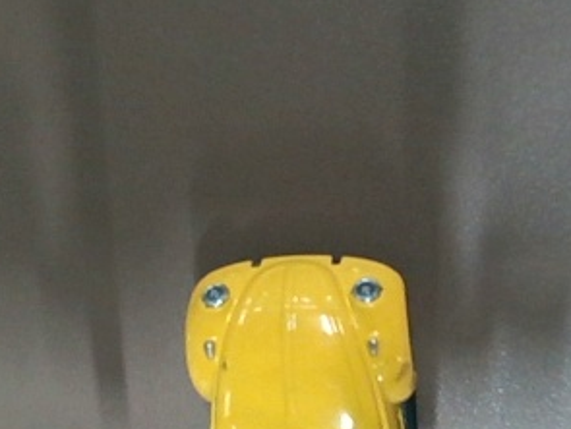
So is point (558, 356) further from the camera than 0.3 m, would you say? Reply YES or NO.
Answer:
NO
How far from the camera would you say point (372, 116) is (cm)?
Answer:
roughly 15.5 cm
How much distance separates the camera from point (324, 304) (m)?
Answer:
roughly 0.139 m
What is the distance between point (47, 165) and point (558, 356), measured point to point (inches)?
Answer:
roughly 4.8 in
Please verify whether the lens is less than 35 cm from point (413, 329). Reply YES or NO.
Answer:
YES
